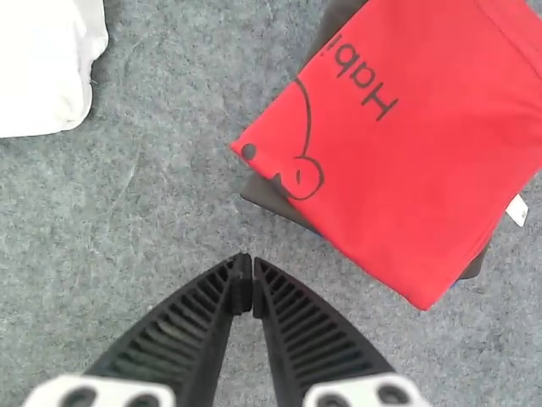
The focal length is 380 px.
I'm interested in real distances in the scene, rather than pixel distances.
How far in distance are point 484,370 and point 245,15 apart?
0.334m

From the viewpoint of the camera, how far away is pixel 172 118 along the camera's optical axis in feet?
0.848

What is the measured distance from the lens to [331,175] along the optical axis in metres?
0.221

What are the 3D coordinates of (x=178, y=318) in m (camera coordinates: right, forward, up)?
(-0.025, 0.097, -0.029)

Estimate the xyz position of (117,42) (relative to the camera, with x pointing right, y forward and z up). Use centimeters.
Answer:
(-10.5, 24.9, 10.5)

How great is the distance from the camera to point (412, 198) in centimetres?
21.3

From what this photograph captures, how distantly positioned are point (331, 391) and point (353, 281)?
0.225 metres

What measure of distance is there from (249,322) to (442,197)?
0.158 meters

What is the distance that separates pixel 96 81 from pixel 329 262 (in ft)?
0.663

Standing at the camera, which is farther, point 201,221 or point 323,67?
point 201,221

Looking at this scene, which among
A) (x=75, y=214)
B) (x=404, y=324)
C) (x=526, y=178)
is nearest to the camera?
(x=526, y=178)

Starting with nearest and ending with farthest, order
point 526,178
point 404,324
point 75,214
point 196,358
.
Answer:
point 196,358
point 526,178
point 75,214
point 404,324

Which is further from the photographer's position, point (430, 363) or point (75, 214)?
point (430, 363)

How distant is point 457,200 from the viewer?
0.210m

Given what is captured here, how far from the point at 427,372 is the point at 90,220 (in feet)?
0.914

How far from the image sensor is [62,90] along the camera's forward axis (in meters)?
0.245

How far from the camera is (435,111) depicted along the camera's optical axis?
0.715 ft

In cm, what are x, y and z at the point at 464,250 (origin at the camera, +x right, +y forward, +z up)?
(9.8, 20.3, -2.5)

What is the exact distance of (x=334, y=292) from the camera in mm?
288

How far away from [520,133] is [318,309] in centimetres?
17.9

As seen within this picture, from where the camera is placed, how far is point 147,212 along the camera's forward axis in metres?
0.260

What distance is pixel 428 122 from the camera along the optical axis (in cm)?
21.8
